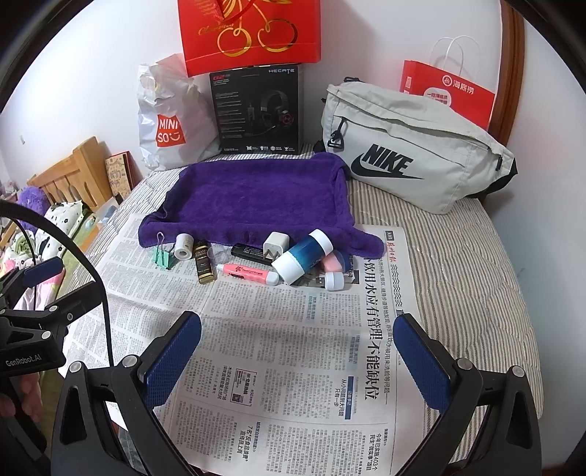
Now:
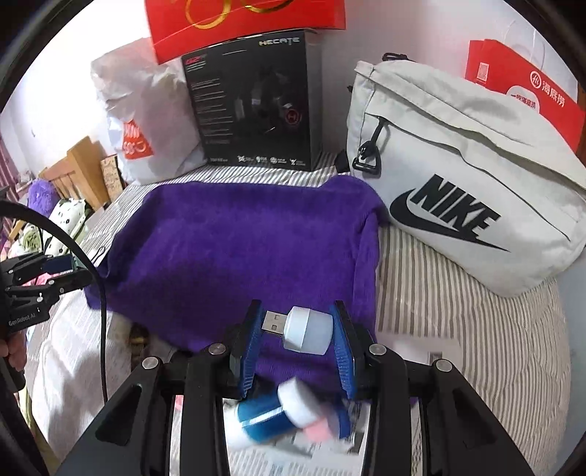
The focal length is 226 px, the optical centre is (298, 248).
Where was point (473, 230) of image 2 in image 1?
[399, 170]
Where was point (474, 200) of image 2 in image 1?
[396, 153]
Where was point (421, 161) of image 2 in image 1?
[365, 138]
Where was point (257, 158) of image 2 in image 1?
[261, 147]
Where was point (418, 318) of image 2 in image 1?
[375, 219]
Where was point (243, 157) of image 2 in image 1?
[250, 147]
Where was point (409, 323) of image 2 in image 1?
[370, 221]
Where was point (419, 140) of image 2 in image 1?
[364, 127]
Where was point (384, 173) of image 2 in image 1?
[346, 147]
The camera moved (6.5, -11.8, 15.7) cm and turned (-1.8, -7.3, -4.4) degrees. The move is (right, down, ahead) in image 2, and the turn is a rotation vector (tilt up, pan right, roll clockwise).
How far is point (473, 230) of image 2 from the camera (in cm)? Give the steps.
In image 1: (399, 170)
Lens distortion: too large to triangulate
Estimated depth ≈ 17.6 cm
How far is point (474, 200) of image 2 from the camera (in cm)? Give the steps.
In image 1: (396, 153)
Lens distortion: too large to triangulate
Estimated depth ≈ 16.4 cm
